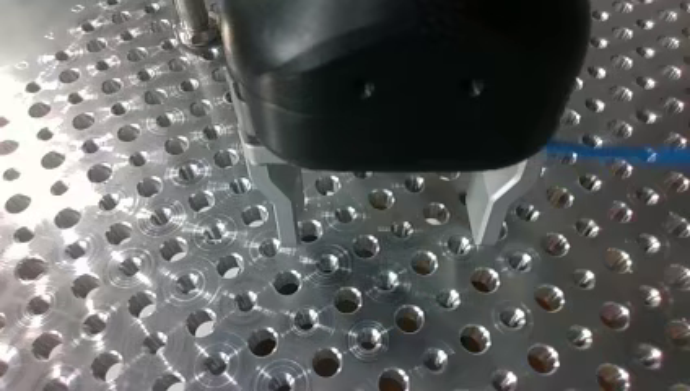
If you measured straight from the point at (62,165) to the point at (352,284) with a ruler, what would you get, in centimetres? Tell me briefly.
Answer:
Estimated: 11.7 cm.
What's the depth to the point at (166,124), in centimetres? Tell me briefly.
Answer:
Maybe 19.5 cm.
Checking: how far is the point at (7,233) from my camera right now, in centimetres? Answer in a sentence.
Answer:
It's about 16.8 cm away.
how far away is the point at (7,233) from the point at (415,212)
In centimetres, please. Answer in a sentence.
Answer:
I get 14.0 cm.
camera to the point at (62,165) distance pls
In centimetres, please. Answer in a sentence.
Answer:
That's 18.4 cm.
How much distance lies between the point at (166,124) and the point at (423,266), point to point, in centimetres? Answer in a sentence.
Answer:
It comes to 11.4 cm.
What depth would a depth sensor at the camera report for the point at (87,271), in centimetres? Answer in a sentence.
Answer:
The depth is 16.1 cm.
Are the camera and the point at (415,212) more than 24 cm apart?
Answer:
nope
